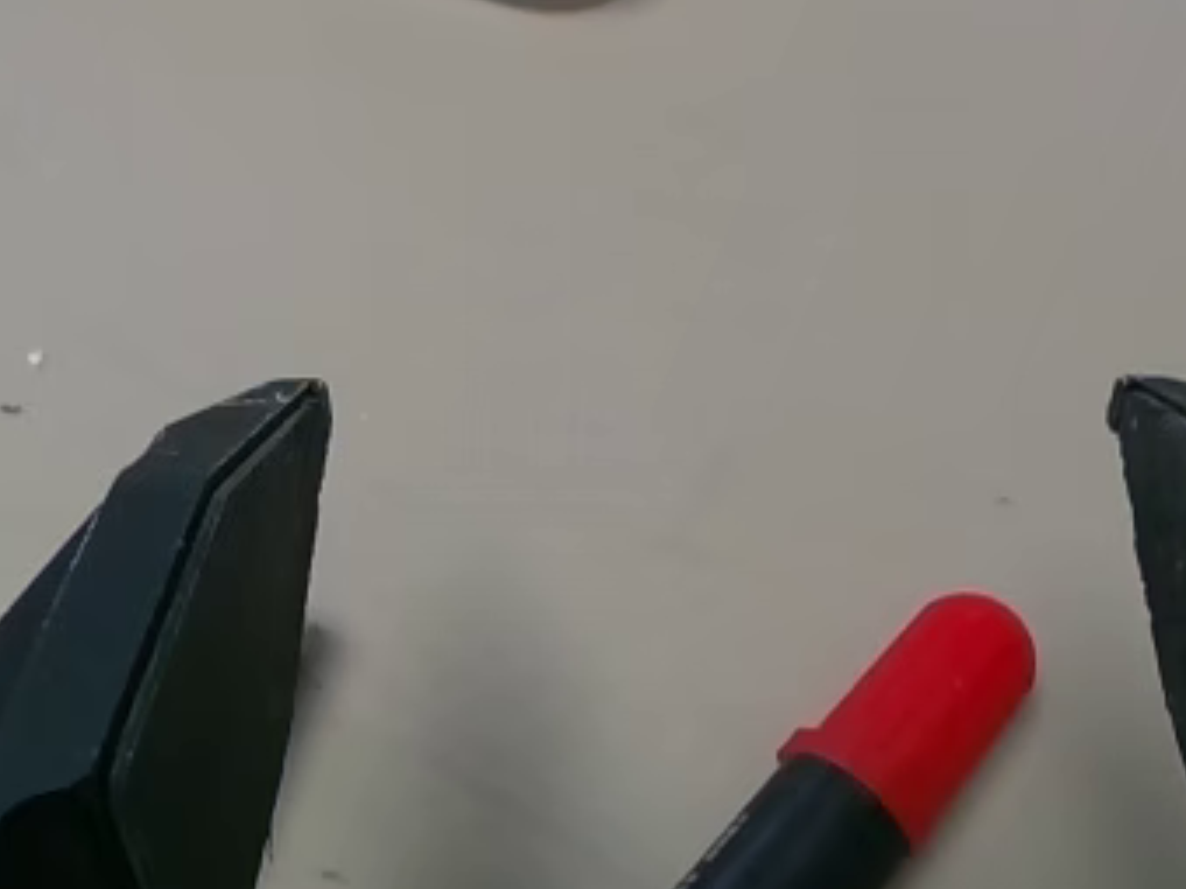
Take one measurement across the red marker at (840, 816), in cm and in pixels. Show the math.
Real size ≈ 1.6 cm
Edge pixels: (777, 765), (896, 862)
Size in pixels = √((896 − 777)² + (862 − 765)²) = 154 px
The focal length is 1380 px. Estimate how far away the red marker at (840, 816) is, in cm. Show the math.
Depth = focal length × real size / size in pixels = 1380 × 1.6 / 154 = 14.3 cm
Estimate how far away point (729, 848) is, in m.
0.149
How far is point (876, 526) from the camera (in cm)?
18.2
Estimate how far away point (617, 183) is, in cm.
20.4
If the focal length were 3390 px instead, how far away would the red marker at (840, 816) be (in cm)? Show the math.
Depth = focal length × real size / size in pixels = 3390 × 1.6 / 154 = 35.2 cm
